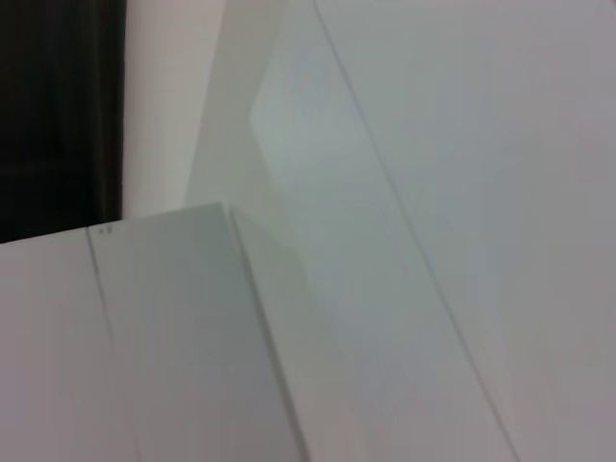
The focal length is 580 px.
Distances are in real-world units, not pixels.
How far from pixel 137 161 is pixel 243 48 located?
1.441 meters

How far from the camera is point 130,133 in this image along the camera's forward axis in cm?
246.4

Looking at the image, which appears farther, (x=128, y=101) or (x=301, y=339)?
(x=128, y=101)

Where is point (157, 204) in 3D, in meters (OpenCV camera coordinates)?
(-0.600, -0.108, 2.231)

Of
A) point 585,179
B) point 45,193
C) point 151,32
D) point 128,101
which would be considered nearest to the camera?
point 585,179

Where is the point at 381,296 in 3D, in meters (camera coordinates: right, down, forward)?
(0.097, 0.093, 0.841)

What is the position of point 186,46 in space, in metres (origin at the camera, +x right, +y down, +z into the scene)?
(-0.328, -0.477, 1.501)

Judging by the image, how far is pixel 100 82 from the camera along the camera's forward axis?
2.642 meters

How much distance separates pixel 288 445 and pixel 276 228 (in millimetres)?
487

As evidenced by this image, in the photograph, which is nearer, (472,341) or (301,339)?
(472,341)

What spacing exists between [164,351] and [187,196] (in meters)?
0.615

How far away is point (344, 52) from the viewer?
80.9cm

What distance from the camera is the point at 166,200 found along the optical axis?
2063 mm

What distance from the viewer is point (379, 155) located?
0.777 metres

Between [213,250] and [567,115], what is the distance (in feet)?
3.487

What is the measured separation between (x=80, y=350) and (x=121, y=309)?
0.404 ft

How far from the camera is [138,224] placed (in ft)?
4.757

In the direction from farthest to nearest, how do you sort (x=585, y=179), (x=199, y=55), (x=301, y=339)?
(x=199, y=55) → (x=301, y=339) → (x=585, y=179)

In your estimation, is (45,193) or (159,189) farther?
(45,193)

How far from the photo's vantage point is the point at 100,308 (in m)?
1.336

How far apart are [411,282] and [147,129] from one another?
1.631m

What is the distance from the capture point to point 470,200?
635mm

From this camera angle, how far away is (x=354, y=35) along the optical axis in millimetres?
777
